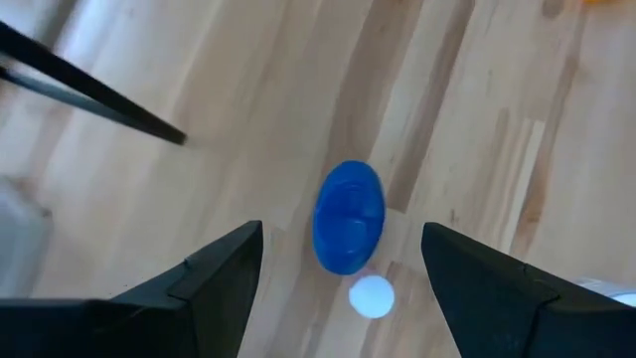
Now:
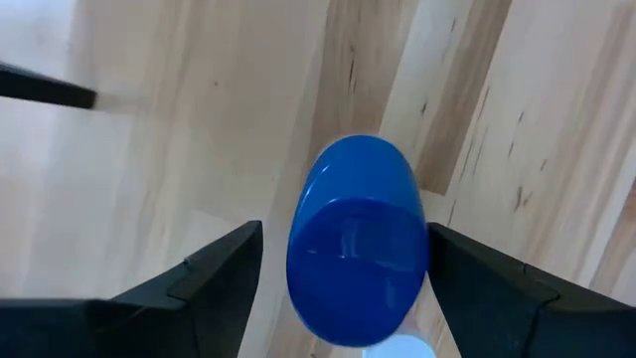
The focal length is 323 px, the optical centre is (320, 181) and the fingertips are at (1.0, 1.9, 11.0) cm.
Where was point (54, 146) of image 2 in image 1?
[150, 168]
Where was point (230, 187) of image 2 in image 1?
[264, 204]
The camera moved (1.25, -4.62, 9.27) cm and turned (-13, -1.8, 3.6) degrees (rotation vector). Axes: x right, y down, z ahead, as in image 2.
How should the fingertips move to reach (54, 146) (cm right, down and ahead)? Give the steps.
In image 1: (150, 168)
Lens distortion: small
Corrected for the turn = (150, 168) rotated by (13, 1.8, -3.6) degrees = (155, 104)
Shift in x = 155 - 54 = 101 px
Pixels from centre = 155 - 320 = -165 px
Depth = (focal length * move right - pixels from centre * move ahead) / shift = (323 * 1.25 - (-165) * 9.27) / 101 = (403.75 - (-1529.55)) / 101 = 1933.3 / 101 = 19.1 cm
Right of the camera ≈ -16.0 cm
Down from the camera ≈ -2.1 cm
Offset = (right, down, depth) - fingertips = (-16.0, -2.1, 19.1) - (1.0, 1.9, 11.0) = (-17.0, -4.0, 8.1) cm
Between the fingers? no
